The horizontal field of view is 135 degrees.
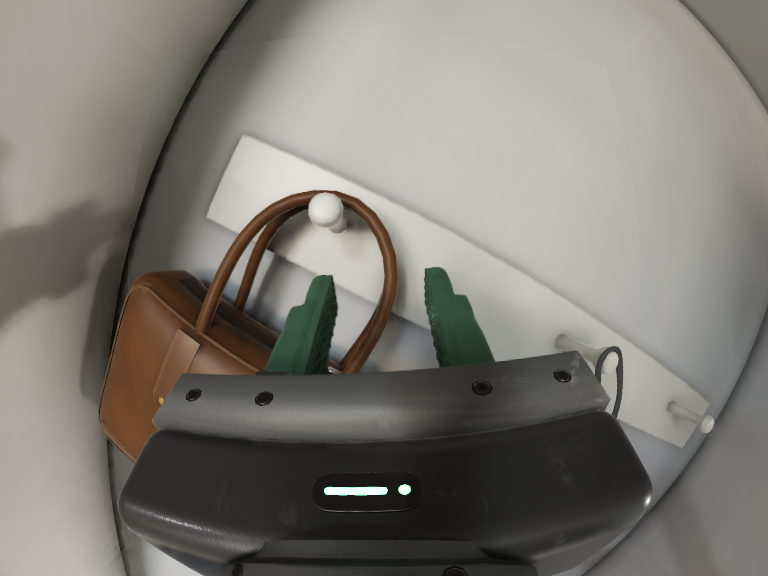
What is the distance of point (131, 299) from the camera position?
21.4cm

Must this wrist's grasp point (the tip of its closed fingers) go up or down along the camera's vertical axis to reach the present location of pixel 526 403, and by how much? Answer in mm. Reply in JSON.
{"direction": "down", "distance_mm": 25}

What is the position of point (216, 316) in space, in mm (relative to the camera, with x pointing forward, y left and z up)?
(241, 136, -23)

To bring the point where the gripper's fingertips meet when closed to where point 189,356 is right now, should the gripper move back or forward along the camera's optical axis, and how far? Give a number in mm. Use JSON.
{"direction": "forward", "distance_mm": 45}

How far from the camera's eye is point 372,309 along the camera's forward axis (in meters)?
0.31

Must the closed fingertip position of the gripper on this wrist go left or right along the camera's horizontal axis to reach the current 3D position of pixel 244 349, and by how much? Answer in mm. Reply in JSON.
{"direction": "left", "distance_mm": 103}

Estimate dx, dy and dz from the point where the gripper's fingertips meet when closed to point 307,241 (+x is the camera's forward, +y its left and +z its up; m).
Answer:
(0.120, 0.066, 0.042)

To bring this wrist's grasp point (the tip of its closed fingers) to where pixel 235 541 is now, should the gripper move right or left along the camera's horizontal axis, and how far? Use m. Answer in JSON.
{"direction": "left", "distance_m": 0.023}

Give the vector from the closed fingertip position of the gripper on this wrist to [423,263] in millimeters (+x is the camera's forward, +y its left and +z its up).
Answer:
(122, -37, 22)

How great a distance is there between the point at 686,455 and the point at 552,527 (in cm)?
67.3

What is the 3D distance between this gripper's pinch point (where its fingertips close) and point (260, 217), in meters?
0.12

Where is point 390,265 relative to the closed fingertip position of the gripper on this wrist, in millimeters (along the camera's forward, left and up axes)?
(64, -7, 16)

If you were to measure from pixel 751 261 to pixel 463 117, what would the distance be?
0.55 metres

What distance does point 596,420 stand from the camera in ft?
0.18

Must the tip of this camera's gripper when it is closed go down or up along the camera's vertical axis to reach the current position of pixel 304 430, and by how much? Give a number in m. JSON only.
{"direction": "down", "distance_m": 0.029}

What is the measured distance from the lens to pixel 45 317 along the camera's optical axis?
19.0cm

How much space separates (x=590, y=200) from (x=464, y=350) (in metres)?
0.29

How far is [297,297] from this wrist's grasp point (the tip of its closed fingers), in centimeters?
17.1

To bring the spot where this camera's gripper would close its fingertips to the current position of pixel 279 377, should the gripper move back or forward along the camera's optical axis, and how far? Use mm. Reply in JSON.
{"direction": "back", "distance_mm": 87}

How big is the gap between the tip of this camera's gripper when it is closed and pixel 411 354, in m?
0.17
